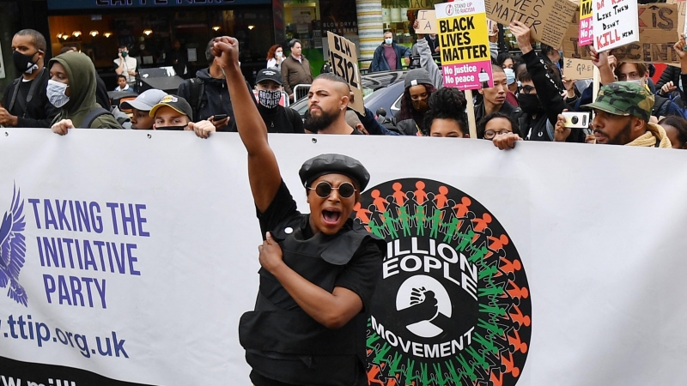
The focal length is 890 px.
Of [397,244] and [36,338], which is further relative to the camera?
[36,338]

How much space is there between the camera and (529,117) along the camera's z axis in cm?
559

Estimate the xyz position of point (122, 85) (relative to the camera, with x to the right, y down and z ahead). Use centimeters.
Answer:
(-414, -202, 1667)

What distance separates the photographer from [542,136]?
5.29 meters

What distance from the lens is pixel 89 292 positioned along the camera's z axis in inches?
178

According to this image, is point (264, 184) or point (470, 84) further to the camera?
point (470, 84)

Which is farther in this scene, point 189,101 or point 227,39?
point 189,101

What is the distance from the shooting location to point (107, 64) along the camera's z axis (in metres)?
20.6

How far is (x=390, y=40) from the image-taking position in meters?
17.7

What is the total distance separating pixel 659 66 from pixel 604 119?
235 inches

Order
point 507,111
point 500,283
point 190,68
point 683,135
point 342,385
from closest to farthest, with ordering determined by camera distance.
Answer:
point 342,385 → point 500,283 → point 683,135 → point 507,111 → point 190,68

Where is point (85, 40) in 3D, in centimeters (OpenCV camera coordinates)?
(-597, -353, 2062)

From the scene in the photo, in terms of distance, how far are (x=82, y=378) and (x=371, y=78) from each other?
6.54 meters

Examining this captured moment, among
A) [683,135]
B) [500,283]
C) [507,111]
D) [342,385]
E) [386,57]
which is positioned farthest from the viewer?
[386,57]

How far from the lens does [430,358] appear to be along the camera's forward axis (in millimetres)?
3682

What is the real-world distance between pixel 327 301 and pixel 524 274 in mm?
1076

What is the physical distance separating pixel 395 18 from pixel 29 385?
63.5 ft

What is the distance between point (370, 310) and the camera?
380 cm

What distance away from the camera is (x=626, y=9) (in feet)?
14.9

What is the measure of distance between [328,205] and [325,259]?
0.18 metres

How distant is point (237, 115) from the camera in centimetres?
311

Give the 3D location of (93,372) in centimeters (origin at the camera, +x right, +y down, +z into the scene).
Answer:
(-128, 92, 454)

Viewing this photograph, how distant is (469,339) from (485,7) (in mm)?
2108
